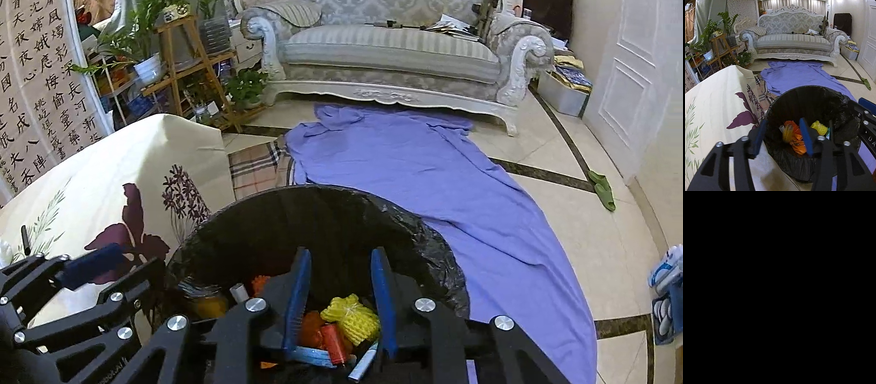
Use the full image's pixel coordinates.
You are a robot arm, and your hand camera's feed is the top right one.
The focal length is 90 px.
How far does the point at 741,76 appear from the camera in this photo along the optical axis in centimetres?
24.3

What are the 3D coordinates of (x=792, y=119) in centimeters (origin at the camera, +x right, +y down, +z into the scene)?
(4.1, 8.5, 31.2)

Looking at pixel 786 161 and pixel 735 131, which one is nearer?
pixel 735 131

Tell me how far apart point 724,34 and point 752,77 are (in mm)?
1083

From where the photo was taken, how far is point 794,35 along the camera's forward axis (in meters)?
1.207

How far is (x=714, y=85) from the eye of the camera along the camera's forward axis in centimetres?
22.1

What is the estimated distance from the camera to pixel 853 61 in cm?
168.4

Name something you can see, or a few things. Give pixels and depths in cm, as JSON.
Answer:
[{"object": "trash bin", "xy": [810, 94], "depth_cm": 28.2}]

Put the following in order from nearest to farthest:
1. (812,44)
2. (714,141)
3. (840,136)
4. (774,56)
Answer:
1. (714,141)
2. (840,136)
3. (812,44)
4. (774,56)

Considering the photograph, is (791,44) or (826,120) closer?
(826,120)

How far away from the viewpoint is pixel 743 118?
0.140 meters

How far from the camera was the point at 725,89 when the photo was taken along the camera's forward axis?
19.8 cm

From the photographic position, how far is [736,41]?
106.0cm

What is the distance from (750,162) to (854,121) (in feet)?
0.904

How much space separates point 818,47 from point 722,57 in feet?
4.863

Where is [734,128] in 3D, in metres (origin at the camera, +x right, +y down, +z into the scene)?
(-0.075, 0.054, 0.127)

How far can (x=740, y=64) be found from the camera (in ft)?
4.253

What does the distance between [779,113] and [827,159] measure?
0.729 ft
